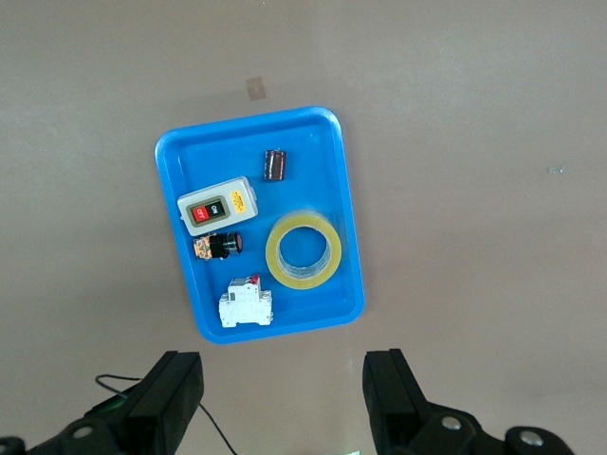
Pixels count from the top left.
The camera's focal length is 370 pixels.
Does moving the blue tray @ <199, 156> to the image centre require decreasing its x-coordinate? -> no
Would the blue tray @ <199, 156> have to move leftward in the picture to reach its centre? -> no
